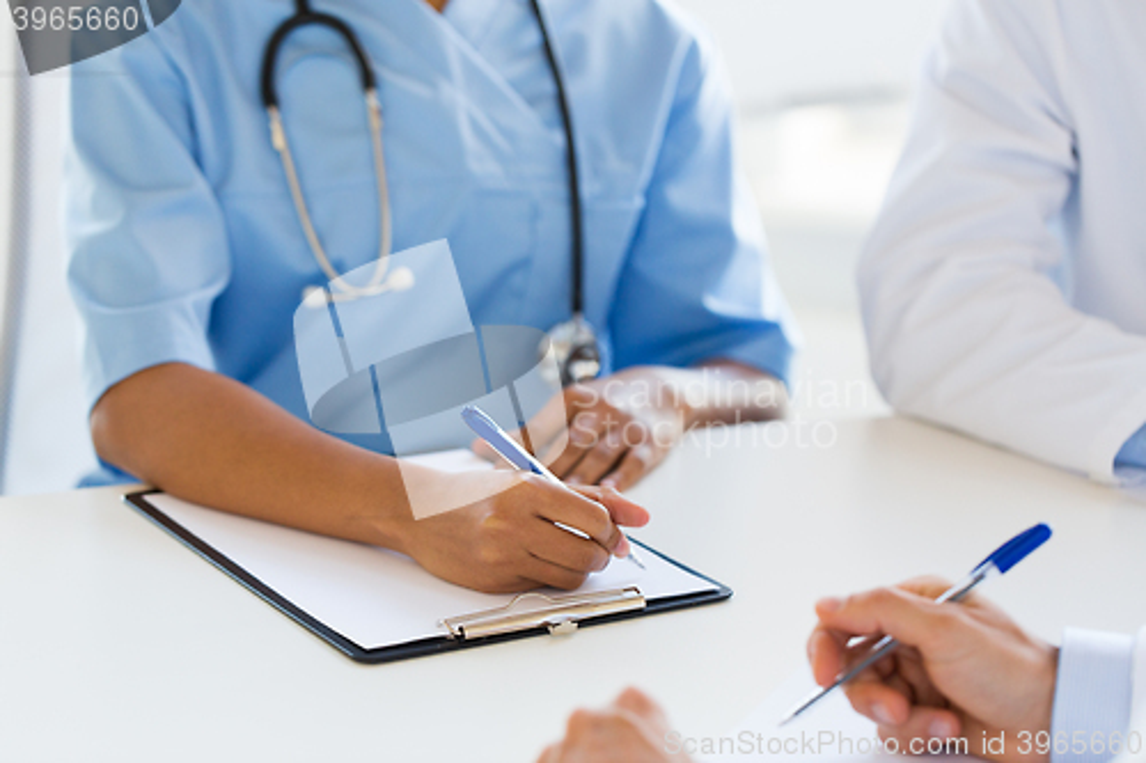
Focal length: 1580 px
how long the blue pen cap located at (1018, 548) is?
~3.9 cm
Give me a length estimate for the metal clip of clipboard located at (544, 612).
~10.4 cm
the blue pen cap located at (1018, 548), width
~1.1 cm
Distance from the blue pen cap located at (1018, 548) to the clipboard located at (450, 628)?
~28.1 cm
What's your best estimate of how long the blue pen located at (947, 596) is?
~15.6 cm
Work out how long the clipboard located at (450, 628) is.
~33.1 cm
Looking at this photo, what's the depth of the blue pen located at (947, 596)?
~73.8 cm
